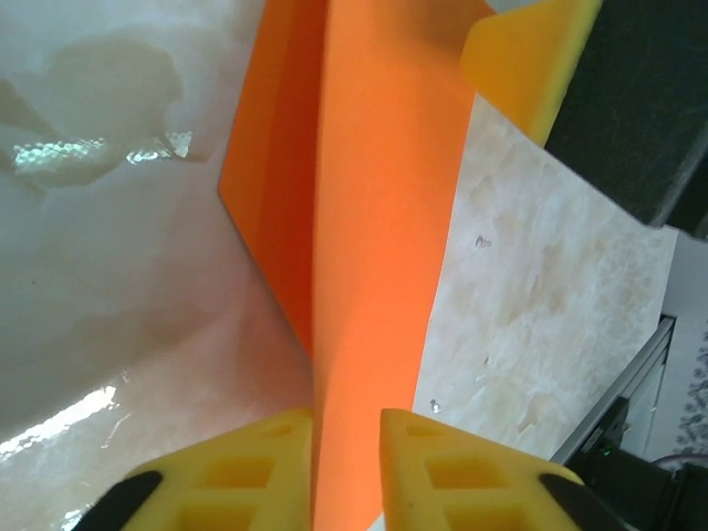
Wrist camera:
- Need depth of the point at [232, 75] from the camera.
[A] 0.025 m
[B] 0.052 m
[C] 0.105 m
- C
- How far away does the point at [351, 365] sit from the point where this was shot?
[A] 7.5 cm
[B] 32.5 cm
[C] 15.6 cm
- C
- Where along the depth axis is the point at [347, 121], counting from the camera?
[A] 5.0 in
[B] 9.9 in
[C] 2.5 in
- A
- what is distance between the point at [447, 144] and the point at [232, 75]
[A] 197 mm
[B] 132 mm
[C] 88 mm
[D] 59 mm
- C
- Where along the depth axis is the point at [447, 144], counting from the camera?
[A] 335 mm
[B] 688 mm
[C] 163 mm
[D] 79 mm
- C
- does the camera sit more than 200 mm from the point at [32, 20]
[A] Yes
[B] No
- B
